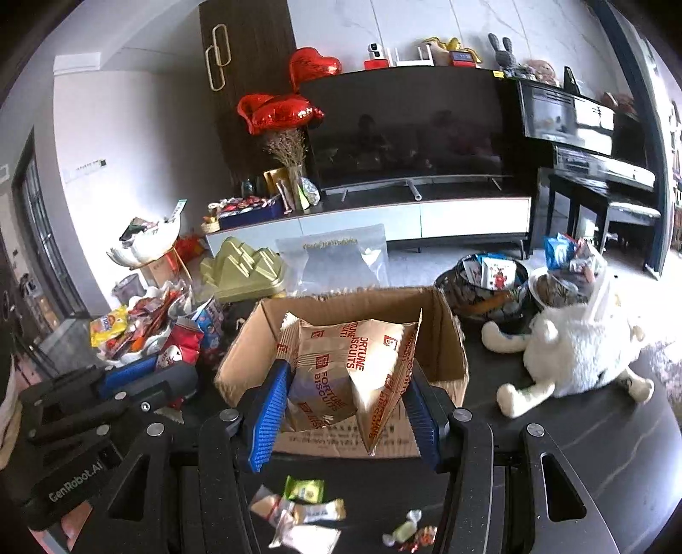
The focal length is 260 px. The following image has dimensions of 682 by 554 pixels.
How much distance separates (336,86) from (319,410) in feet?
5.25

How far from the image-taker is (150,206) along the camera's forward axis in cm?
194.9

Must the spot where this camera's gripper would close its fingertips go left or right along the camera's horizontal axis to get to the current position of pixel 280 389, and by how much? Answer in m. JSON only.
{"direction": "left", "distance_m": 0.026}

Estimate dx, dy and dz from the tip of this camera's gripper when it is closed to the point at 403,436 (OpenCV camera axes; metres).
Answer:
(0.057, 0.105, 0.099)

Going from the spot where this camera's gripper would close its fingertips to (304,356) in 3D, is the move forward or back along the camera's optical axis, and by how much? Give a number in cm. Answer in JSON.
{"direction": "back", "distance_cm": 1.8}

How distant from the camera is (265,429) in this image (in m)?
0.08

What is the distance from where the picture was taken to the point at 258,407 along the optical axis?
78 millimetres

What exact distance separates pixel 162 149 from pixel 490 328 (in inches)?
123.39

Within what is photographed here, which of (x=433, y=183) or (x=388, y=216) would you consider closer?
(x=388, y=216)

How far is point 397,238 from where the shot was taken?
1.36m

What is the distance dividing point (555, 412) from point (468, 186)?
1.44 meters

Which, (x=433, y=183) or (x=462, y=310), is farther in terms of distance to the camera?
(x=433, y=183)

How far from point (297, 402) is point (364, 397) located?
1.31 inches

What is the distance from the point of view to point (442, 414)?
0.07 meters

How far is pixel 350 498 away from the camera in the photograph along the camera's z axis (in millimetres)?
235

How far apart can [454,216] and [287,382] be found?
1.36m

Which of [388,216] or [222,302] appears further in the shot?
[388,216]

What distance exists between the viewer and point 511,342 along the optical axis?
1.157ft

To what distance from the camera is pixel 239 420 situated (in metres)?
0.07

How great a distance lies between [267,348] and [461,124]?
156.7cm

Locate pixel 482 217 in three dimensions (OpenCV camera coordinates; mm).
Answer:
(731, -404, 1224)

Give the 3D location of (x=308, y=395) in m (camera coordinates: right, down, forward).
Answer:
(-0.015, 0.043, 0.103)

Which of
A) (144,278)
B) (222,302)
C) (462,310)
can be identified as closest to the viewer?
(462,310)

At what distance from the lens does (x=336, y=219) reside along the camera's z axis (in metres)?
1.33

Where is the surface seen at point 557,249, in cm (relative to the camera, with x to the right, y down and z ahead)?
(42.3, -8.7, 39.2)

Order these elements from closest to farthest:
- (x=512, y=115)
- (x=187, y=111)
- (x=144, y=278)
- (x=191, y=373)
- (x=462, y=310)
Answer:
1. (x=191, y=373)
2. (x=462, y=310)
3. (x=512, y=115)
4. (x=144, y=278)
5. (x=187, y=111)

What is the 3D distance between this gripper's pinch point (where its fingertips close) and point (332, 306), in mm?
200
